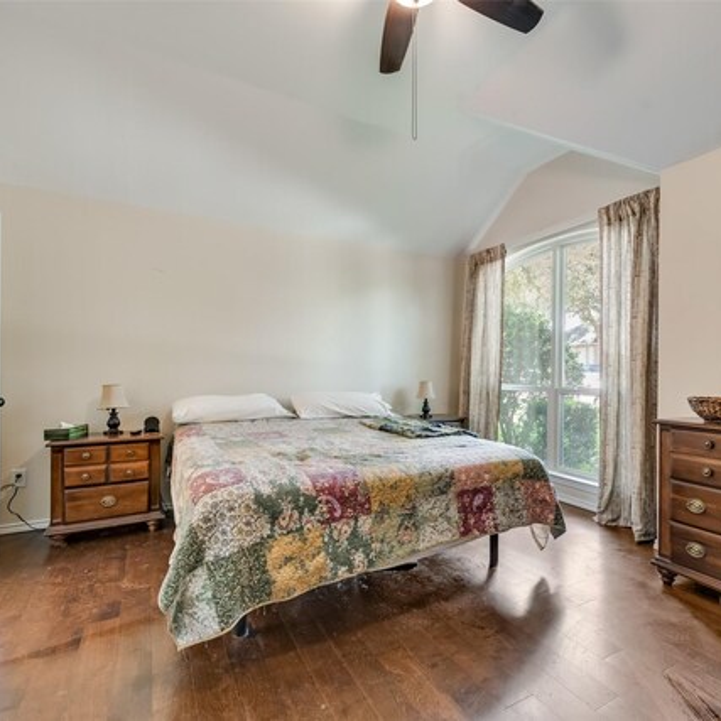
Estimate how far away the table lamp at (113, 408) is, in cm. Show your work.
Edge pixels: (114, 383), (114, 434)
Actual size ≈ 36.7 cm
Apparent size = 434 − 383 = 51 px
Focal length ≈ 440 px
Depth = focal length × actual size / apparent size = 440 × 36.7 / 51 = 316.6 cm
